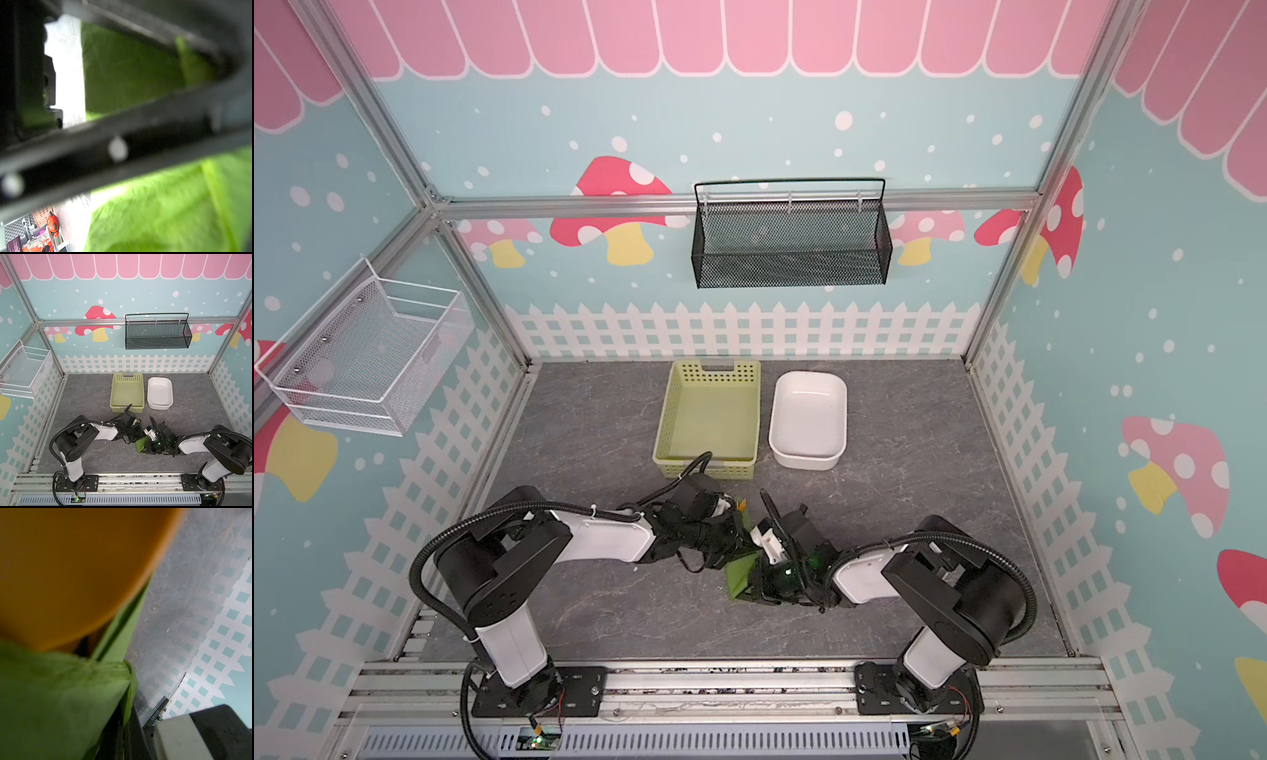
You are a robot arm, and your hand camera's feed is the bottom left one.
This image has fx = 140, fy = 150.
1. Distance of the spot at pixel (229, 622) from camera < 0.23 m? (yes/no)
No.
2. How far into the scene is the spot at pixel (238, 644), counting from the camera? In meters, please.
0.509 m.
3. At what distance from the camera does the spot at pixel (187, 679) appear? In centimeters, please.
62.2 cm.
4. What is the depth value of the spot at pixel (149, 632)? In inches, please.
3.8 in.
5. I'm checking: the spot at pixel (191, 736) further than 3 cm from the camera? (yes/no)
Yes.
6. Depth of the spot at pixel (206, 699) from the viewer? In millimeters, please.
585 mm.
